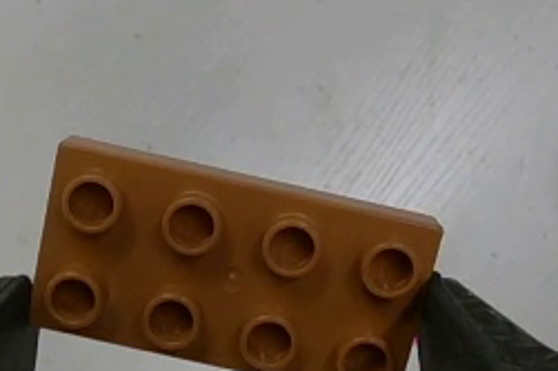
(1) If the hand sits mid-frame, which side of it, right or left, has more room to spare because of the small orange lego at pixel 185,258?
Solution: right
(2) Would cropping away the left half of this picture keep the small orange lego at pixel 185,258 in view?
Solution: no
